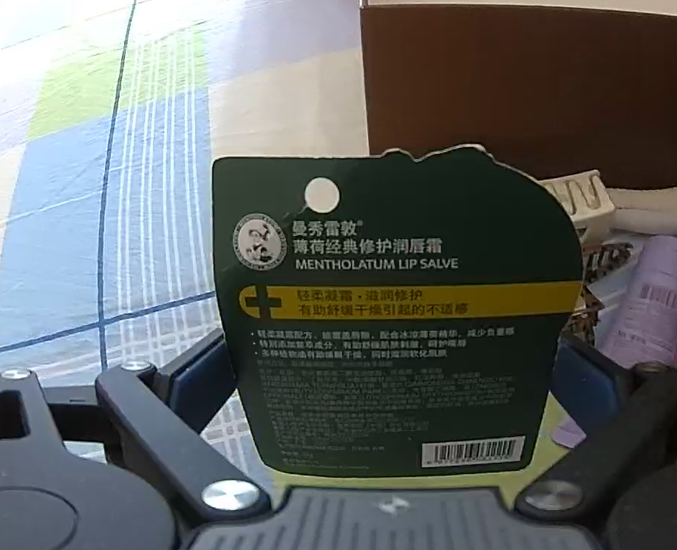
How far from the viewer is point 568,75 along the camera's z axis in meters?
0.211

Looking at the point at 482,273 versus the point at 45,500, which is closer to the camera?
the point at 45,500

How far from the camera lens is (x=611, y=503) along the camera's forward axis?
0.064m

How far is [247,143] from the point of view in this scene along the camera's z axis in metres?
0.336

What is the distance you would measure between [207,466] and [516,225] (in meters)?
0.076

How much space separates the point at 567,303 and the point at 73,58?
1.493 ft

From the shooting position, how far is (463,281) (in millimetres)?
115

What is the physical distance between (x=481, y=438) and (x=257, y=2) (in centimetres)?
42.0

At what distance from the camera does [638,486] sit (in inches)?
2.37

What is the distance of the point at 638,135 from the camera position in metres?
0.237

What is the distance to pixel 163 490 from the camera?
0.241ft

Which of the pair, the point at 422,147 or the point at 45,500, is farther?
the point at 422,147

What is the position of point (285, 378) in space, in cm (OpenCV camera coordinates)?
(-1.3, 2.5, 13.1)

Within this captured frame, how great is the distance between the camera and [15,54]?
1.428 ft

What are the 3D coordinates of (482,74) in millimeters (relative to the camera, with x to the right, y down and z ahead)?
(60, -84, 215)

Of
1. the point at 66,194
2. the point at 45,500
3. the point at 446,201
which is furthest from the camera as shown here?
the point at 66,194

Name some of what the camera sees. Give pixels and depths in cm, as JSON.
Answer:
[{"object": "lifted salve card", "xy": [394, 301], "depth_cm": 11.8}]
